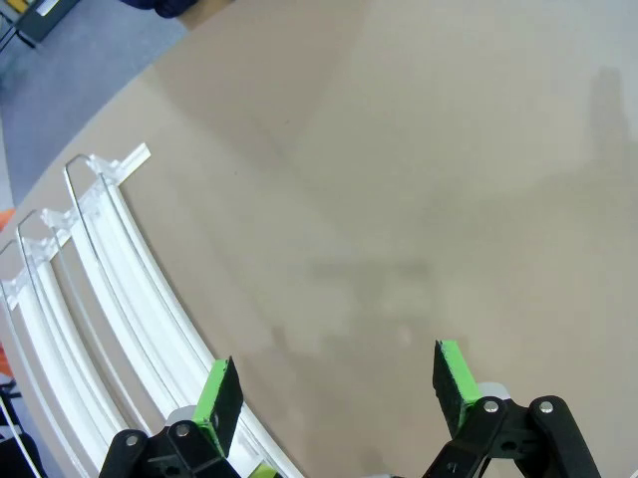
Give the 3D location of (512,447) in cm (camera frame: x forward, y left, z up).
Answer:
(8.4, -5.4, -5.5)

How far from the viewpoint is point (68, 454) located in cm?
25.8

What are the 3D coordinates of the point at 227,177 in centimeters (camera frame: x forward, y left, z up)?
(26.5, 7.5, 6.1)

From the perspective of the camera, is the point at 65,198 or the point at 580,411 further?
the point at 65,198

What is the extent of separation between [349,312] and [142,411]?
19.0 cm

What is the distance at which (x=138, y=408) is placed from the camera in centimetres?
25.2

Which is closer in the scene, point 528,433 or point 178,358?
point 528,433

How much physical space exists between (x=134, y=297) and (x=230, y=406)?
18.7cm

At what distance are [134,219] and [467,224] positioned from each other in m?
0.262

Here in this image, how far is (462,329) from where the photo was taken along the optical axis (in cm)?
23.0

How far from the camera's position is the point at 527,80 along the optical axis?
24.3 centimetres

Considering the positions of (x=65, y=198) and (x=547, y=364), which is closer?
(x=547, y=364)

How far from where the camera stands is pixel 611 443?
19.8 centimetres

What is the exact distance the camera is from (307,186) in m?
0.256

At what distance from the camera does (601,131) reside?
0.751 feet

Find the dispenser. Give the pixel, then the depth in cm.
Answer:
(111,289), 26.6 cm

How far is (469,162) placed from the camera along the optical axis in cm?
24.2

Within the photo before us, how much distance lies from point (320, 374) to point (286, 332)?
38mm
